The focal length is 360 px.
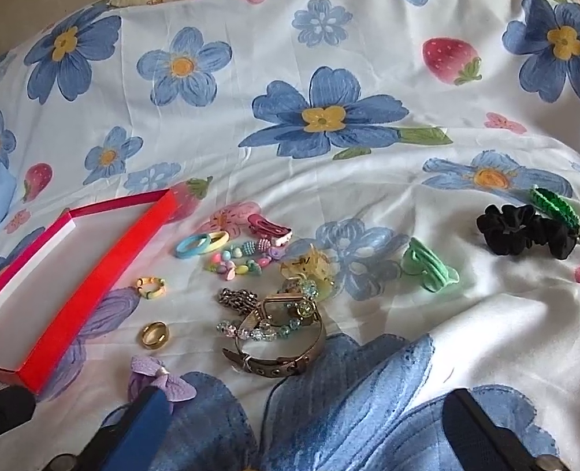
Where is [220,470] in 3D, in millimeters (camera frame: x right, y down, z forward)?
(-34, 110, 140)

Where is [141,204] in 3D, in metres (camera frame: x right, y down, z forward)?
(-0.197, -0.046, 0.444)

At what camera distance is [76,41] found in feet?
1.884

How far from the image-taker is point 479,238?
26.8 centimetres

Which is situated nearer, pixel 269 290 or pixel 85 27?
pixel 269 290

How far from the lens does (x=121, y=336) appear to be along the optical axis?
0.834 feet

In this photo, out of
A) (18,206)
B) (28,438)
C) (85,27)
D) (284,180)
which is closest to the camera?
(28,438)

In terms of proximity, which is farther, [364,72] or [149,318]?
[364,72]

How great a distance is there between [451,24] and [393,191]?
1.554 ft

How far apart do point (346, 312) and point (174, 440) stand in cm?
13.5

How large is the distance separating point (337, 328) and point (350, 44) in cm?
57.5

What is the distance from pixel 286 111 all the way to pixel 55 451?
60.8 centimetres

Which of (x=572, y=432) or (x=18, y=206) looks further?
(x=18, y=206)

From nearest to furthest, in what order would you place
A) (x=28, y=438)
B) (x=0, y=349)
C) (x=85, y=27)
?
1. (x=28, y=438)
2. (x=0, y=349)
3. (x=85, y=27)

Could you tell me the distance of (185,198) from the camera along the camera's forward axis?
47.9 centimetres

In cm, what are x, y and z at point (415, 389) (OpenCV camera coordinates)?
(6.0, 7.2, 15.0)

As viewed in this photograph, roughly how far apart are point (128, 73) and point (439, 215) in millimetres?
626

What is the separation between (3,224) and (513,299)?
914mm

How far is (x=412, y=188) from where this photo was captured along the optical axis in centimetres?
33.8

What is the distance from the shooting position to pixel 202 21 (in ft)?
1.924

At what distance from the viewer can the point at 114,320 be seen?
10.68 inches

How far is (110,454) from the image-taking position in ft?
0.216

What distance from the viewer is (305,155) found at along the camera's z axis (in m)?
0.504
